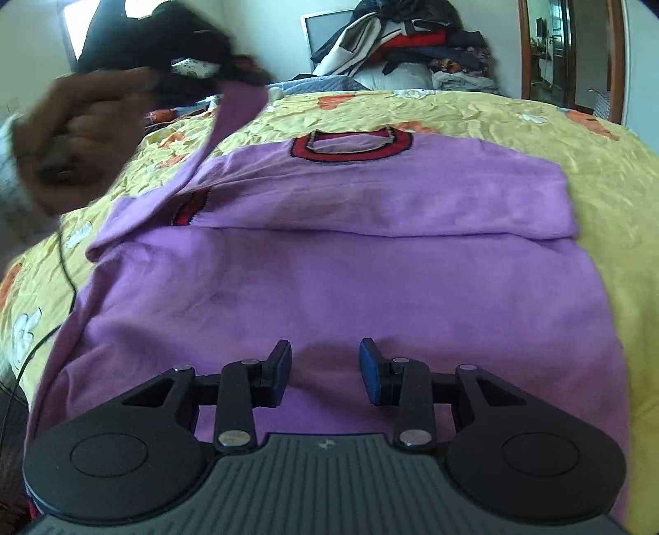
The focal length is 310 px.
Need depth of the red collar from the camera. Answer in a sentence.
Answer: From where the picture was taken, the red collar is about 0.362 meters away.
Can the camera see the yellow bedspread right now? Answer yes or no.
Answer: Yes.
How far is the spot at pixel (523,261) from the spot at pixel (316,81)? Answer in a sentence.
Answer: The actual distance between the spot at pixel (523,261) and the spot at pixel (316,81) is close to 0.998 meters.
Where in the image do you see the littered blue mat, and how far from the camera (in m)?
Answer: The camera can't see the littered blue mat from here.
